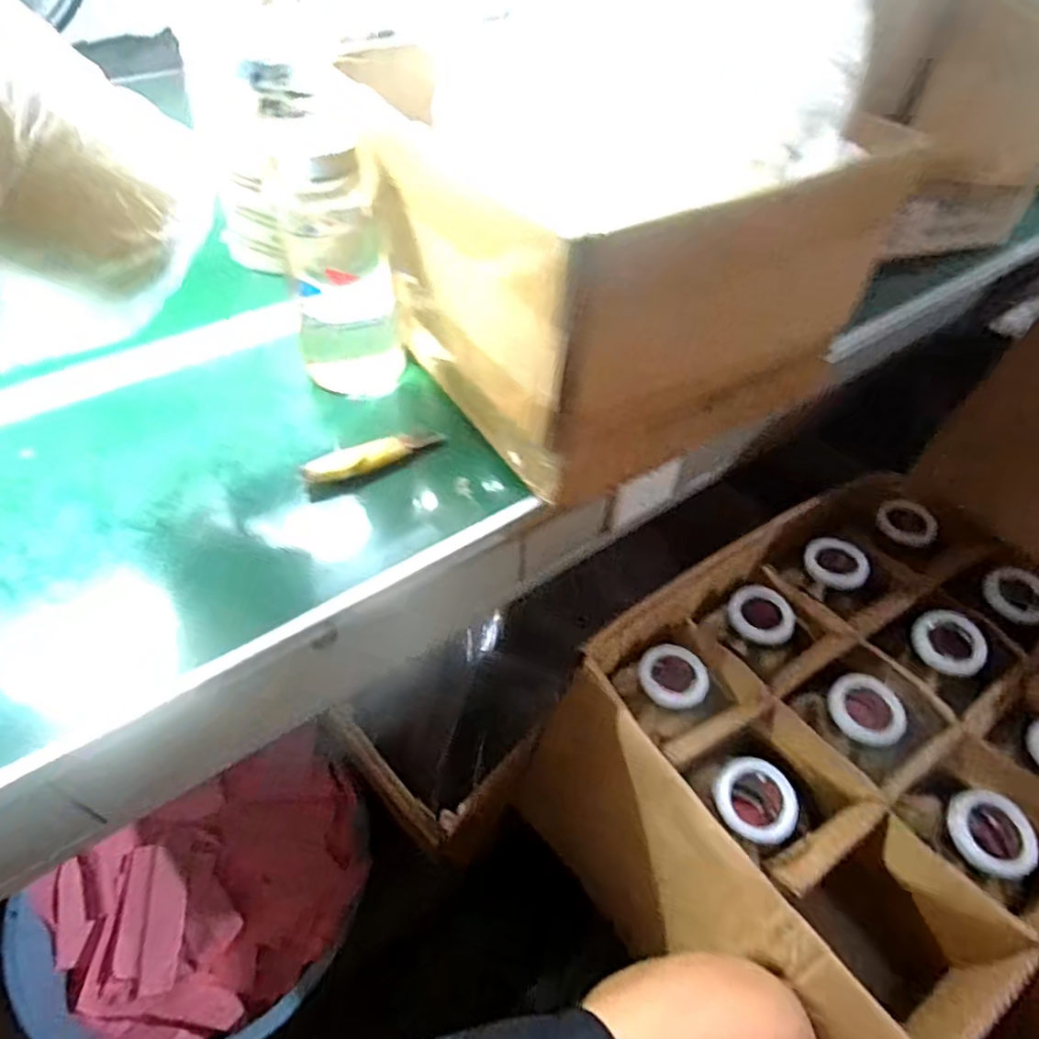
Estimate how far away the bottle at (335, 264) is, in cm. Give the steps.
Opposite edges: (317, 96), (371, 398)
Physical span ≈ 24.7 cm
Span in pixels = √((371 - 317)² + (398 - 96)²) = 307 px
Focal length ≈ 660 px
Distance from the camera = focal length × physical span / span in pixels = 660 × 24.7 / 307 = 53.1 cm
